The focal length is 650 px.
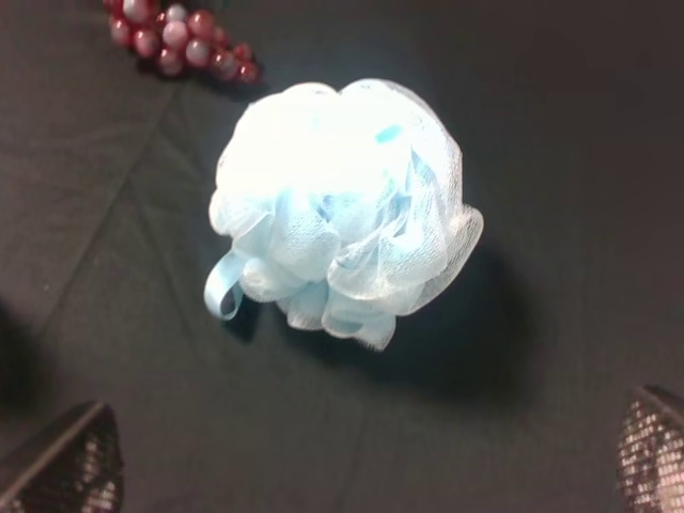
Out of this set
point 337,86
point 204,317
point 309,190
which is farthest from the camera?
point 337,86

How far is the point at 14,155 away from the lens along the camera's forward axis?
1.465 ft

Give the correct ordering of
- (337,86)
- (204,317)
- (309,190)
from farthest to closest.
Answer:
(337,86) > (204,317) > (309,190)

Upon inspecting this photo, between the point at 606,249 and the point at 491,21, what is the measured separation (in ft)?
0.713

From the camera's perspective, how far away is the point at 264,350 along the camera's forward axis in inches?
14.98

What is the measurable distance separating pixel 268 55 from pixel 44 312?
0.249 metres

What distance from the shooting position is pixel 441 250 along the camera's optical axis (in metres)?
0.310

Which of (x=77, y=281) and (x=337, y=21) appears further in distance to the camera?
(x=337, y=21)

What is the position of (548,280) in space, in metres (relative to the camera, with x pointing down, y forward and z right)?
(0.015, 0.407, 0.128)

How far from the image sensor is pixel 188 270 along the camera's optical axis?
1.330 ft

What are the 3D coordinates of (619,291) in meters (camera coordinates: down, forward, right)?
(0.021, 0.404, 0.169)

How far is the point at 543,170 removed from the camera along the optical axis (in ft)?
1.480

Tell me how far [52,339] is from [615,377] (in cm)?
32.5

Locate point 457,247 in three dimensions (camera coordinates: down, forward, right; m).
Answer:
(-0.005, 0.334, 0.059)

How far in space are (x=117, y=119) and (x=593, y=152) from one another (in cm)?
33.6

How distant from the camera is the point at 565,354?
15.05 inches

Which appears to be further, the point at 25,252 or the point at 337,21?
the point at 337,21

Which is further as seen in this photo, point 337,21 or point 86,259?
point 337,21

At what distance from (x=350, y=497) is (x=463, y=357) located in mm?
102

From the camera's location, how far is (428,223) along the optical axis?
314 millimetres

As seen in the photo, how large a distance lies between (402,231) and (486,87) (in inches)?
8.92

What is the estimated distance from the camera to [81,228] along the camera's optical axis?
0.419 metres

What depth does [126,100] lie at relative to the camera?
473mm
